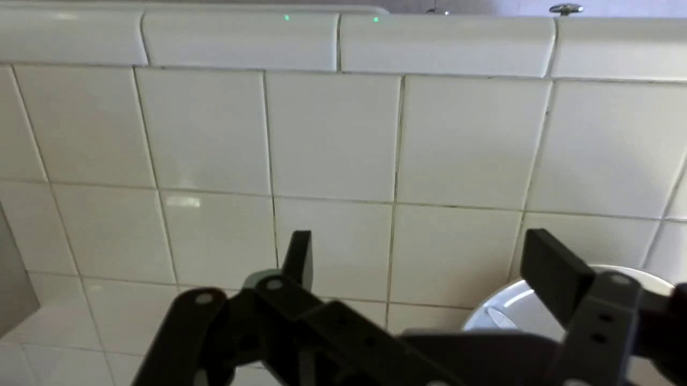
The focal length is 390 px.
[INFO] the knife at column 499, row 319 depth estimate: 38 cm.
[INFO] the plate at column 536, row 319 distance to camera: 38 cm.
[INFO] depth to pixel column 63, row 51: 33 cm.
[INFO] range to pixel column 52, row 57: 33 cm.
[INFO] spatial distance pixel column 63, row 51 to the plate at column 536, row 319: 49 cm.
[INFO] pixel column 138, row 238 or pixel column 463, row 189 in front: Pixel column 463, row 189.
